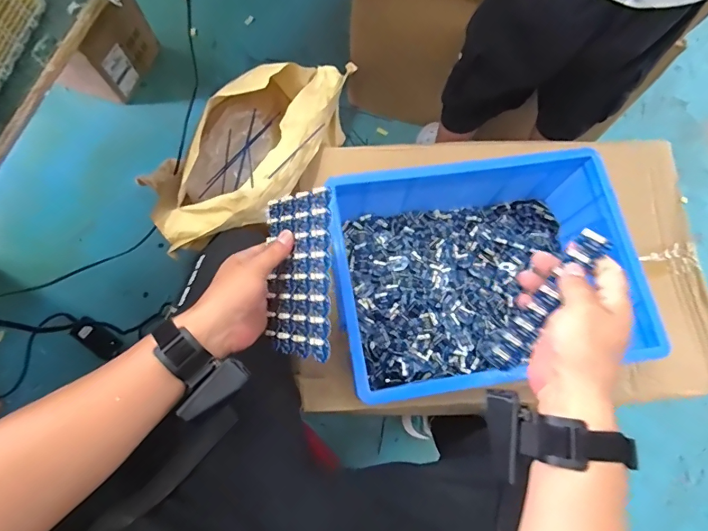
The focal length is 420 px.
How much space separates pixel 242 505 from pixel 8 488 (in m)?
0.324

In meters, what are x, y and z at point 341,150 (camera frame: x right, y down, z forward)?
(-0.021, -0.199, 0.729)

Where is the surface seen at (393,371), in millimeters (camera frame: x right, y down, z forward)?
(57, 153, 606)

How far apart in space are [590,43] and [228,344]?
2.220ft

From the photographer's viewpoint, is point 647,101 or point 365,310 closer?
point 365,310

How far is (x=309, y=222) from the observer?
43.8cm

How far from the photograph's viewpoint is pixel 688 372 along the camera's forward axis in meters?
0.622

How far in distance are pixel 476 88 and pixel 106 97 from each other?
97.4cm

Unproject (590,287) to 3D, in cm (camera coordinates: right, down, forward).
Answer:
(20.7, 2.0, 36.6)

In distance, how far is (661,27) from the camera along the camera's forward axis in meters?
0.600

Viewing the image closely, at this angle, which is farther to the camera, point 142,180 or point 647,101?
point 647,101

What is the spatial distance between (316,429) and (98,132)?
38.30 inches

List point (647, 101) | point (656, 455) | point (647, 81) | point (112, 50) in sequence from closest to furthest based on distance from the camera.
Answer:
1. point (647, 81)
2. point (656, 455)
3. point (112, 50)
4. point (647, 101)

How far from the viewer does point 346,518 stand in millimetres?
560

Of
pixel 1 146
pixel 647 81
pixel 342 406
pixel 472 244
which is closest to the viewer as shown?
pixel 1 146

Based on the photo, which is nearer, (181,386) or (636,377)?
(181,386)

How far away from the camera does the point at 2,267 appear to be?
1.024 m

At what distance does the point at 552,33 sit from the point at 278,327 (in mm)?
614

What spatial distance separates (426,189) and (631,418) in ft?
2.846

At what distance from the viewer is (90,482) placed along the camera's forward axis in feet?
1.160

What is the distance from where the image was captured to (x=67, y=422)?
0.344 meters

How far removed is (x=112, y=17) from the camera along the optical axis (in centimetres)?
101.2

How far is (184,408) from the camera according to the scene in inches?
15.21
